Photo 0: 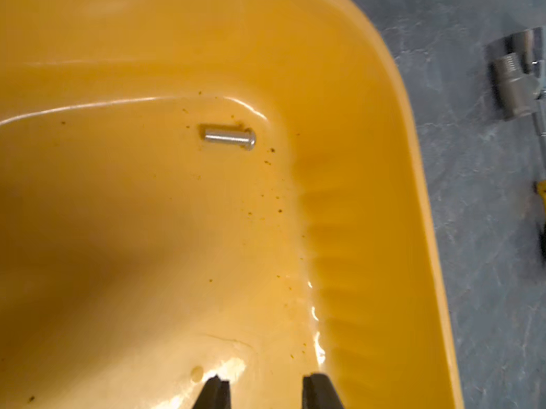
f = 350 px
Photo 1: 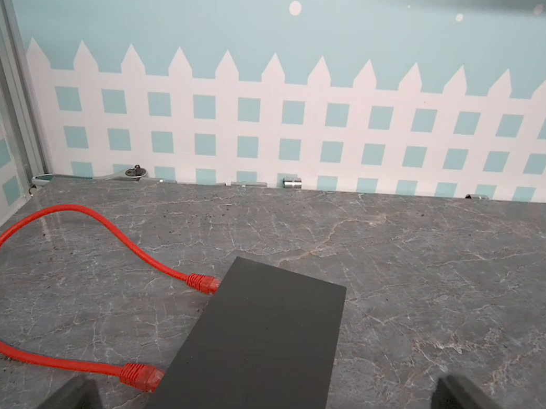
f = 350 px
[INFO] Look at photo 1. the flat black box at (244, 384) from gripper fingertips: 13.2cm
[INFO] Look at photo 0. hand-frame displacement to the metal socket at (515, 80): 22.2cm to the right, then 3.8cm up, then 25.2cm forward
